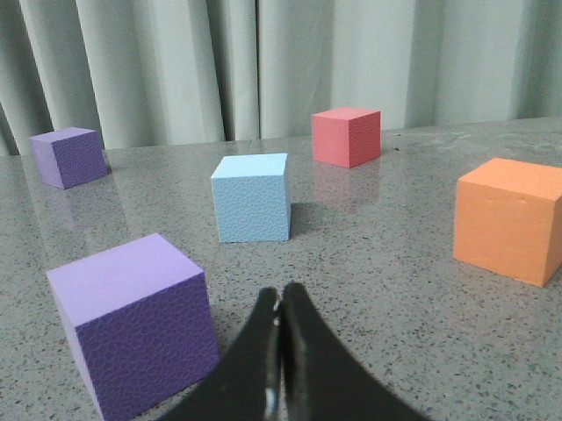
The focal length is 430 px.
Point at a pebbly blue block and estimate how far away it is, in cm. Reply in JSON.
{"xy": [250, 192], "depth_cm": 35.2}
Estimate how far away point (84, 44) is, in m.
0.70
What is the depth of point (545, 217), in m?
0.26
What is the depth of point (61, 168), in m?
0.52
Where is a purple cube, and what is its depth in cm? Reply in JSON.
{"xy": [132, 300], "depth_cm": 19.6}
